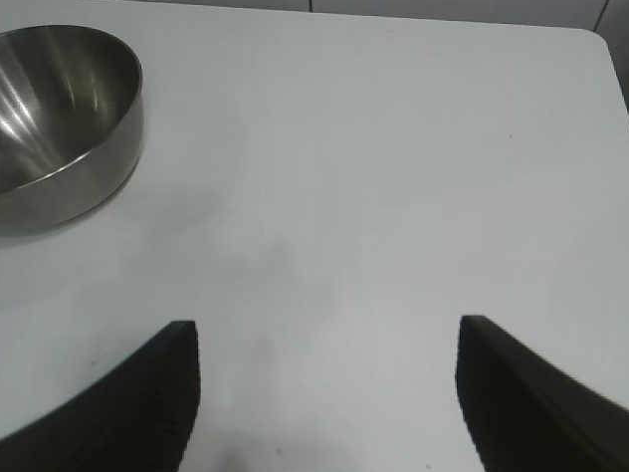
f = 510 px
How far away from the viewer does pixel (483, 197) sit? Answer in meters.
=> 0.436
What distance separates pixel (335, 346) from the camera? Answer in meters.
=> 0.346
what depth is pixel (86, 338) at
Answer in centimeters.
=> 35.1
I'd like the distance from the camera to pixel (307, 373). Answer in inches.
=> 13.1
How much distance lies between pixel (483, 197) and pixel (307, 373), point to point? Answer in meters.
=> 0.218
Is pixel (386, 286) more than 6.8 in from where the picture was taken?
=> yes
